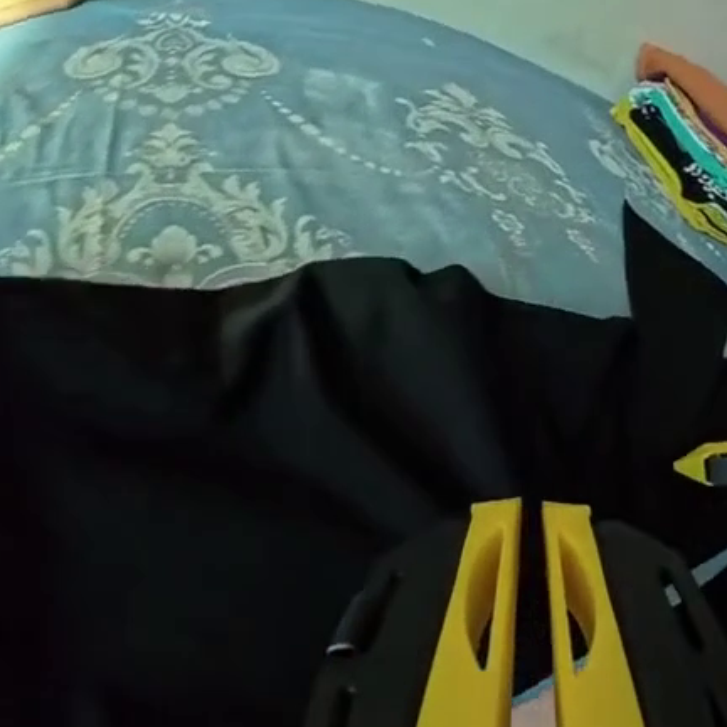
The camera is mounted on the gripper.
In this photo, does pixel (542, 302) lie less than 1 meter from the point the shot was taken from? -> Yes.
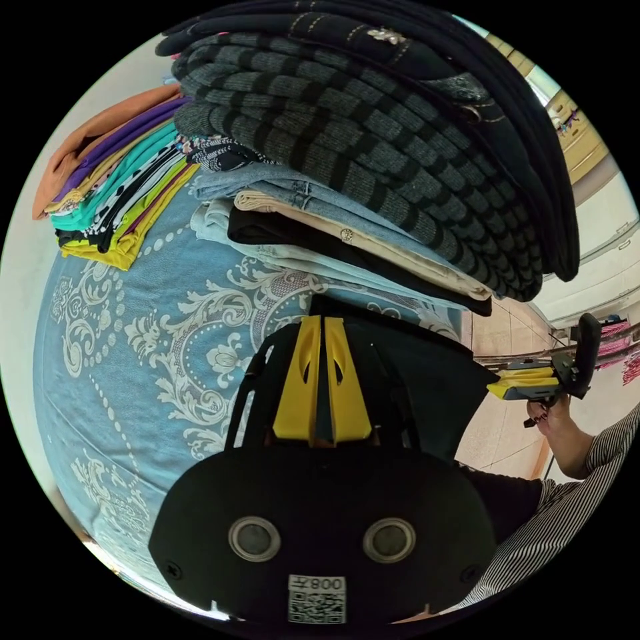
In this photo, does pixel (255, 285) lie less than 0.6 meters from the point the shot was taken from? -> Yes.
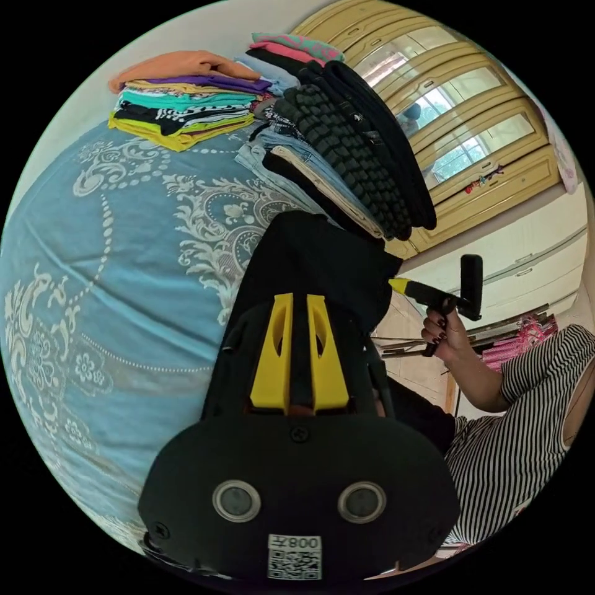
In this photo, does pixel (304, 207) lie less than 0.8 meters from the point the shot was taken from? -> Yes.
